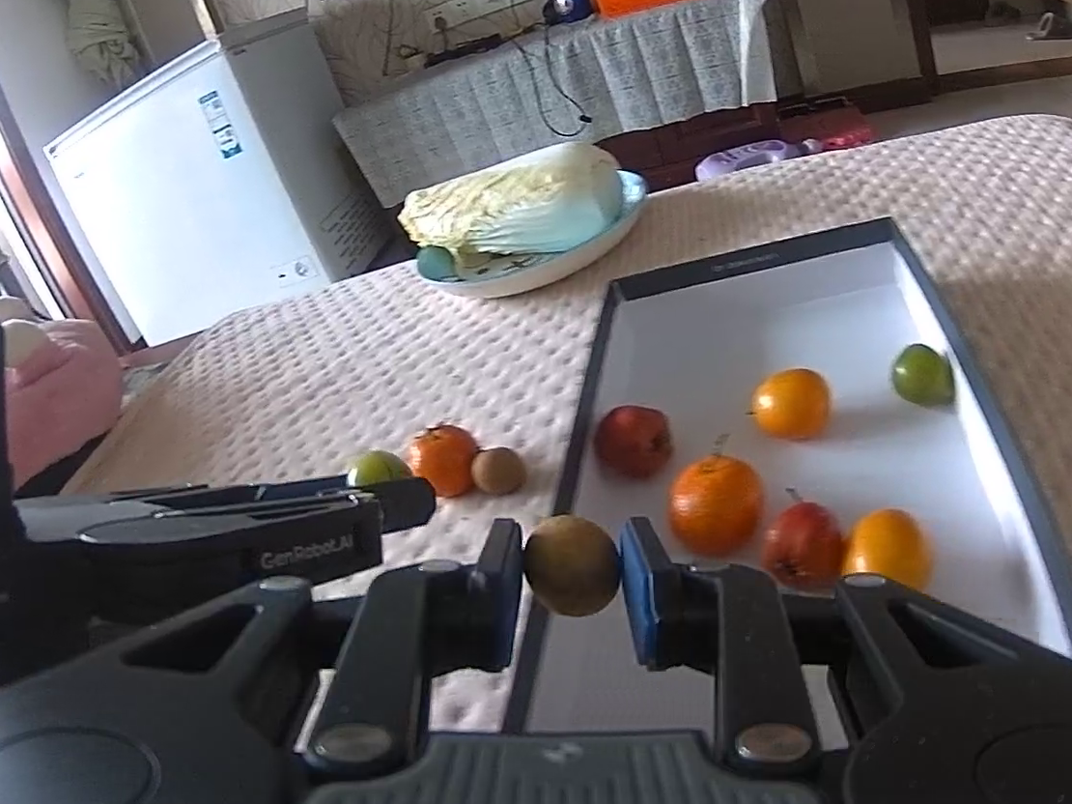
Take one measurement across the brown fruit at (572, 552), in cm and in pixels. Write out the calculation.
Physical size ≈ 1.9 cm
Endpoints: (572, 514), (572, 617)
Apparent size = 617 − 514 = 103 px
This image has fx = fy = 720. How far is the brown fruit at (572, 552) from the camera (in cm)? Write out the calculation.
Depth = focal length × physical size / apparent size = 720 × 1.9 / 103 = 13.3 cm
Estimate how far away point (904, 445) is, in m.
0.282
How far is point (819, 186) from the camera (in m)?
0.537
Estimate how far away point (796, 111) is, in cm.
192.7
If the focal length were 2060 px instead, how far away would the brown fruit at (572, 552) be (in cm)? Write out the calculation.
Depth = focal length × physical size / apparent size = 2060 × 1.9 / 103 = 38.0 cm
